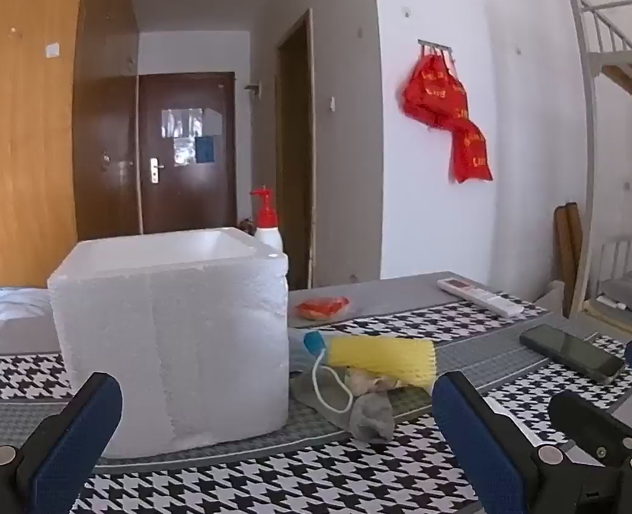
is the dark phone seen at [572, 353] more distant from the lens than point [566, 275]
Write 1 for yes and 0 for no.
0
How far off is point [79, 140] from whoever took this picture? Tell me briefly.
1280 millimeters.
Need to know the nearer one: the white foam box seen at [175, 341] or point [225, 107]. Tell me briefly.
Should be the white foam box seen at [175, 341].
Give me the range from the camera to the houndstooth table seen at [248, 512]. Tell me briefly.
It's roughly 219 millimeters from the lens.
